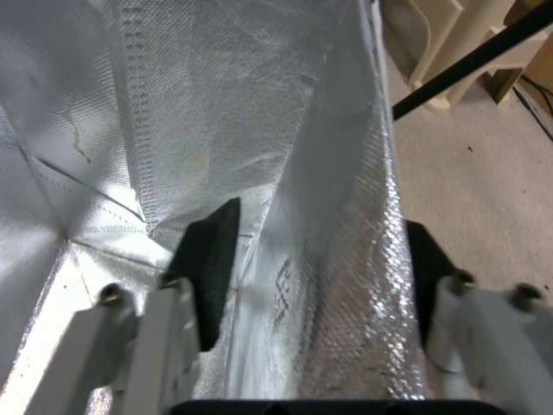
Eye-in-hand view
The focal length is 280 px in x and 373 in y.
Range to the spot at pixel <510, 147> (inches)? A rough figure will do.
approximately 30 in
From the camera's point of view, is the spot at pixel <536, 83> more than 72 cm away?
yes
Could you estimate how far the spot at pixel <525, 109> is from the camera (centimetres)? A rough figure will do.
approximately 91 cm
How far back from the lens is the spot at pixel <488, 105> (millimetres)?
approximately 830 mm
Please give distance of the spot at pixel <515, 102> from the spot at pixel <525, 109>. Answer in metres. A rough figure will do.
approximately 0.04 m
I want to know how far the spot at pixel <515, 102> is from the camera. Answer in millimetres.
approximately 905 mm
